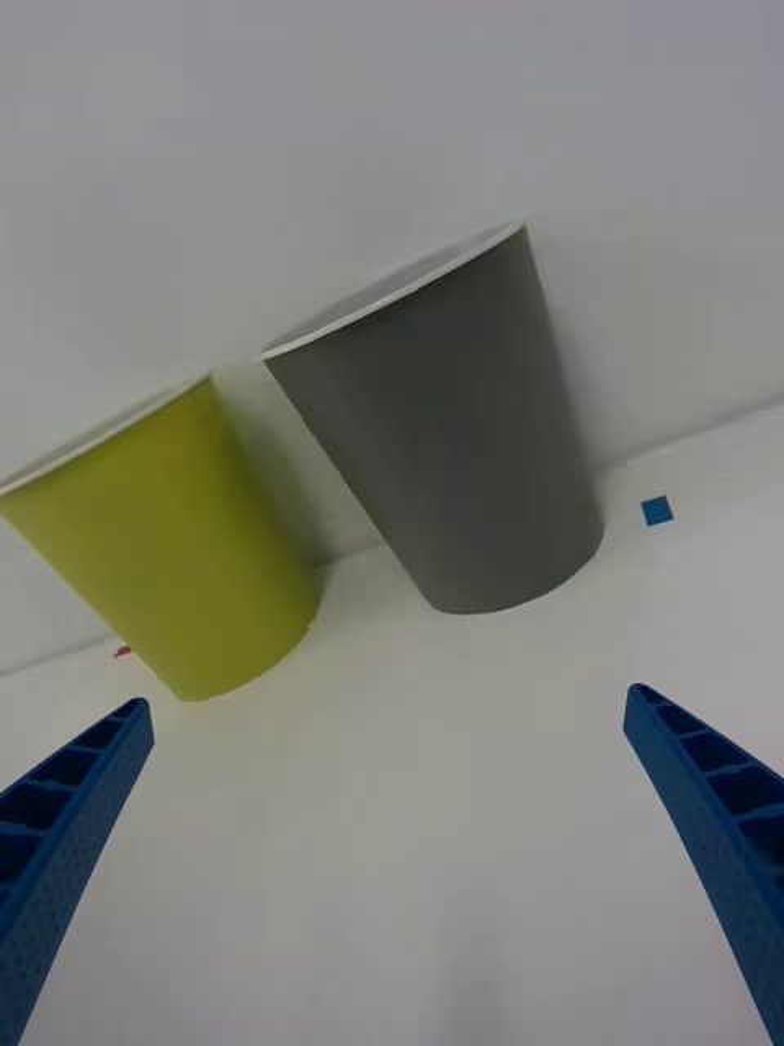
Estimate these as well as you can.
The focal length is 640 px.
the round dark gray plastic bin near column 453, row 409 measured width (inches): 6.2
